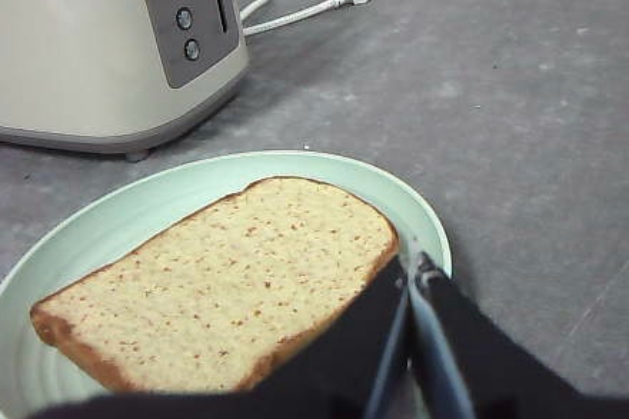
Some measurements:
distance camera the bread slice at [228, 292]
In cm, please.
28.2 cm
